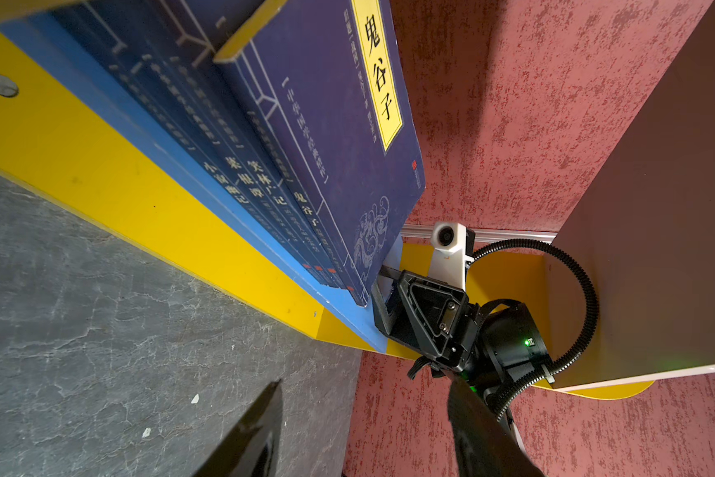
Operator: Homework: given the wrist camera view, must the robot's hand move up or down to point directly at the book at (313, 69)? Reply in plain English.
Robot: Up, in the image.
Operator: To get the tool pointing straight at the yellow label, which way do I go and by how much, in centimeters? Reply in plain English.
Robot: I'd say 0.4 cm to the right and 10.8 cm up.
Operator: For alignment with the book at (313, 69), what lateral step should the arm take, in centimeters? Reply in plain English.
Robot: Roughly 1.8 cm to the left.
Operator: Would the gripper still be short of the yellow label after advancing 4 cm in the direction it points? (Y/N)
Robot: Y
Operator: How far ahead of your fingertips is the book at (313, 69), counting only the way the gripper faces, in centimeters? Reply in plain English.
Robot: About 5.7 cm along the axis.
